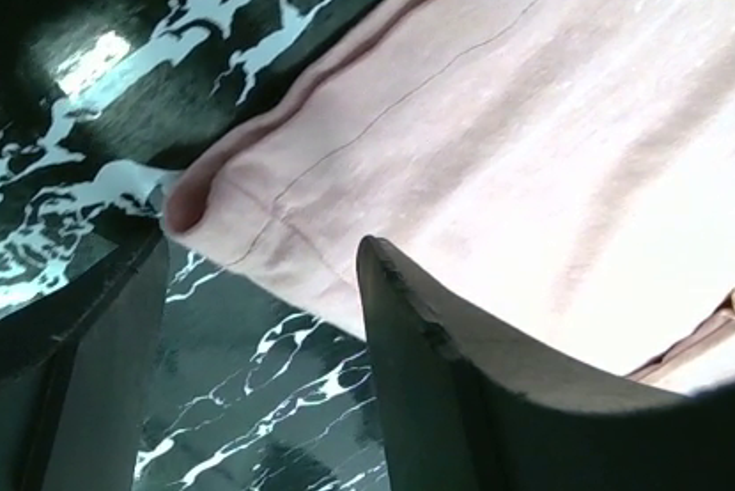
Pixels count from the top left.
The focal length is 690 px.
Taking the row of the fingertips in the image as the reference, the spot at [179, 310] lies below it.
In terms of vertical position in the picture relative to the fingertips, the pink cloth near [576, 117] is further up.
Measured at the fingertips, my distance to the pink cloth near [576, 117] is 3.7 inches.
